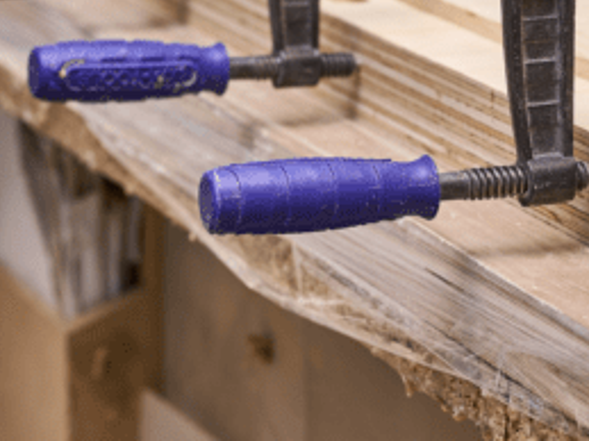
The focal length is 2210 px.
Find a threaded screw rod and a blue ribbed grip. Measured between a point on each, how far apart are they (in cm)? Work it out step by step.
Threaded screw rod: at (499, 180), depth ≈ 98.7 cm
Blue ribbed grip: at (314, 194), depth ≈ 94.1 cm
Offset across the image ≈ 7.8 cm
Depth offset = 98.7 - 94.1 = 4.6 cm
Straight-line distance = √(offset across the image² + depth offset²) = √(7.8² + 4.6²) = 9.1 cm
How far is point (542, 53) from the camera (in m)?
0.992
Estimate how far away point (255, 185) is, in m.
0.939
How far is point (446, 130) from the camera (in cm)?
112.6
